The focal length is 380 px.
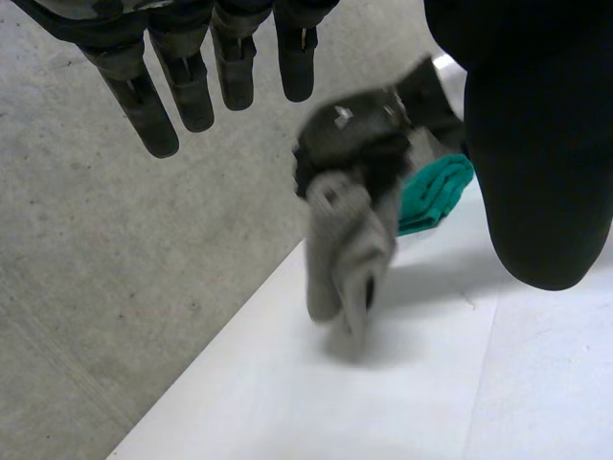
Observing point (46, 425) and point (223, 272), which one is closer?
point (46, 425)

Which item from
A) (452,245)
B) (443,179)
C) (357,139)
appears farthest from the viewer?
(443,179)

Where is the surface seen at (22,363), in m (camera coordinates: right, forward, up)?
(-0.410, 0.536, -0.188)

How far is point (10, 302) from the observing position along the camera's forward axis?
1.774 feet

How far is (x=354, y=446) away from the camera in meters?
0.331

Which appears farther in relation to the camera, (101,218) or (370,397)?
(101,218)

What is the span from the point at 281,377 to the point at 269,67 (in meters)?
0.859

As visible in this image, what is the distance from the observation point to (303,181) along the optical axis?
1.185 ft

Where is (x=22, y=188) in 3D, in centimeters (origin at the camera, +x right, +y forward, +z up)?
(-44.5, 58.2, 7.0)

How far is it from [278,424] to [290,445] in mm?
40

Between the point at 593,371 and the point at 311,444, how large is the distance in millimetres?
245

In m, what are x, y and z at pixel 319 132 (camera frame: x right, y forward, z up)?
(0.011, 0.336, 0.090)

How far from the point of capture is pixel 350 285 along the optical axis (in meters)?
0.361

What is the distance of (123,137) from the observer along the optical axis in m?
0.712

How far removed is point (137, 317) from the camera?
2.161 feet

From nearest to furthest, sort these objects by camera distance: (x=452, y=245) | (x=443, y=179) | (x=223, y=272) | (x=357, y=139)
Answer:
(x=357, y=139) → (x=452, y=245) → (x=443, y=179) → (x=223, y=272)

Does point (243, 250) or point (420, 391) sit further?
point (243, 250)

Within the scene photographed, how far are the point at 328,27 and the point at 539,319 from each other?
4.127ft

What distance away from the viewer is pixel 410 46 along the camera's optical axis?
1.773 m

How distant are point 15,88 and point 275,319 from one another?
57.0 centimetres

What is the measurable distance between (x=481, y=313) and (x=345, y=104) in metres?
0.249

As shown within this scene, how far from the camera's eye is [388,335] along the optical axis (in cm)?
43.7

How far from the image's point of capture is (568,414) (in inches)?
10.05
